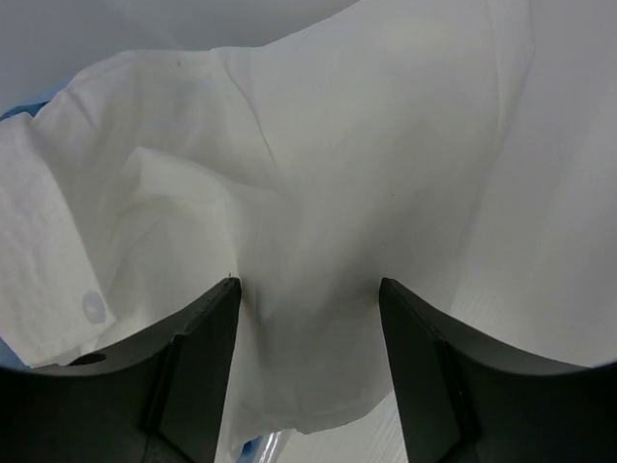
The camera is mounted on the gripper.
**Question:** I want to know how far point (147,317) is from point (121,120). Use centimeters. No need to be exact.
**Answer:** Approximately 9 cm.

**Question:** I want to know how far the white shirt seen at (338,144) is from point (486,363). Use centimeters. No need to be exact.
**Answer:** Approximately 12 cm.

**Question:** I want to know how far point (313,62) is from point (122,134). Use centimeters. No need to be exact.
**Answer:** Approximately 9 cm.

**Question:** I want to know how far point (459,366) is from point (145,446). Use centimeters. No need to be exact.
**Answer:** Approximately 6 cm.

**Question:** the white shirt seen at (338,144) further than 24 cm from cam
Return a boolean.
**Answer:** False

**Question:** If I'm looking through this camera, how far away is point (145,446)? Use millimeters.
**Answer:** The camera is 67 mm from point (145,446).

